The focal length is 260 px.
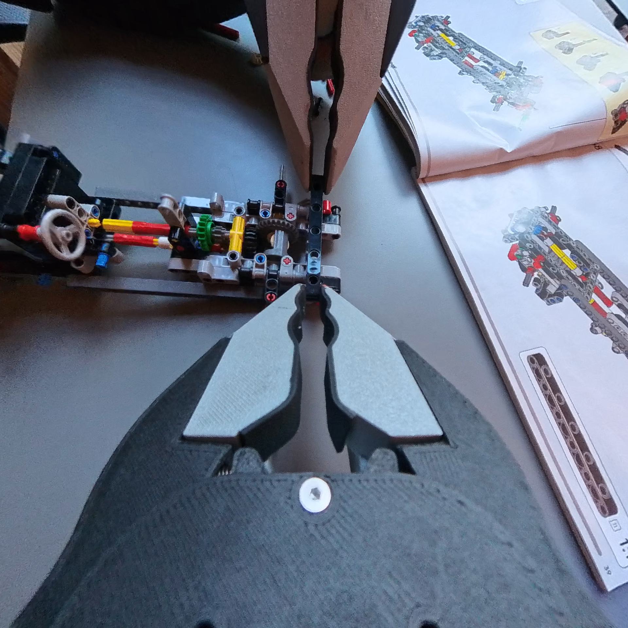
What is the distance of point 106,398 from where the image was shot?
0.159 meters

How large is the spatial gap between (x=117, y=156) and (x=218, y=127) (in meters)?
0.085

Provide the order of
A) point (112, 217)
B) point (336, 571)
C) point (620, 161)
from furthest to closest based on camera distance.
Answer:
point (620, 161) > point (112, 217) > point (336, 571)

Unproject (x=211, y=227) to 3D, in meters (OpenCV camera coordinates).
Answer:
(-0.061, -0.052, 0.158)

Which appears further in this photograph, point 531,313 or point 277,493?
point 531,313

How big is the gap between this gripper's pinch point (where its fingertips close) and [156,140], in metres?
0.196

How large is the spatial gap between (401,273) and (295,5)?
153mm

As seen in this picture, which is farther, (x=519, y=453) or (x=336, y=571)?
(x=519, y=453)

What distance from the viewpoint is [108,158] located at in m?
0.214

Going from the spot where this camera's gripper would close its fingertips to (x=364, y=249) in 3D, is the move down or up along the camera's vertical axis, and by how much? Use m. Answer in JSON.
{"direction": "up", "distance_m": 0.033}

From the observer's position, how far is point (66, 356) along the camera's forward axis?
0.166 m

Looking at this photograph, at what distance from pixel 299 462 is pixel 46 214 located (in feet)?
0.590

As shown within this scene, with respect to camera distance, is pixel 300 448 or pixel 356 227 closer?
pixel 300 448

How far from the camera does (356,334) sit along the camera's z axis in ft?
0.322

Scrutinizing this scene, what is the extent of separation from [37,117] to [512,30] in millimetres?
434

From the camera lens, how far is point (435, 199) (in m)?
0.199

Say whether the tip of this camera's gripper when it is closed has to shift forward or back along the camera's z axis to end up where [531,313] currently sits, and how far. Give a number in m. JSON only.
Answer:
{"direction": "forward", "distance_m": 0.019}

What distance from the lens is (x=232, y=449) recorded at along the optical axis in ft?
0.203

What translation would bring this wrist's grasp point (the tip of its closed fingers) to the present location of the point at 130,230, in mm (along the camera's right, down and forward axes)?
(-108, -35, 3)

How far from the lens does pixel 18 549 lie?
13.6 centimetres

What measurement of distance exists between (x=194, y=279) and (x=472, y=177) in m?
0.223

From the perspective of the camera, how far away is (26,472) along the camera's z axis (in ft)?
0.481

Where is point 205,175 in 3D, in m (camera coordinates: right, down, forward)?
(-0.086, -0.110, 0.209)

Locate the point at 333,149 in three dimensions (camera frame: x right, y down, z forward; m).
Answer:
(0.011, -0.096, 0.154)

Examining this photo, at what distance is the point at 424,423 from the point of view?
0.067 m

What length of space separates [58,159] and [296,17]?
0.144m

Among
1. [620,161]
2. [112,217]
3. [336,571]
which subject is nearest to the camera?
[336,571]
